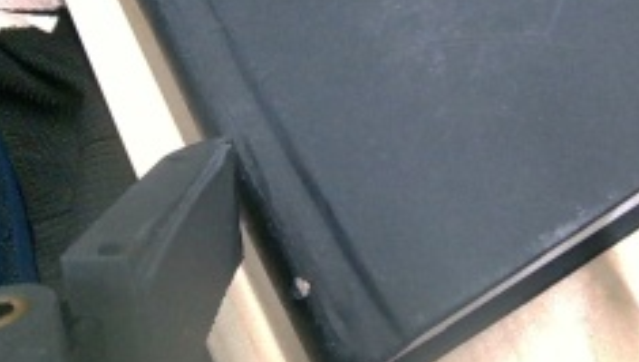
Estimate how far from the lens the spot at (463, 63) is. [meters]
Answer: 0.104 meters
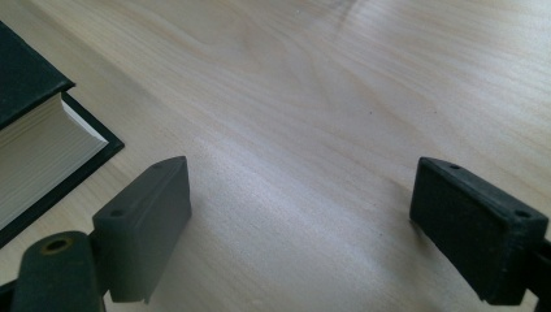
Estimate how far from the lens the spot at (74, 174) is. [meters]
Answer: 0.108 meters
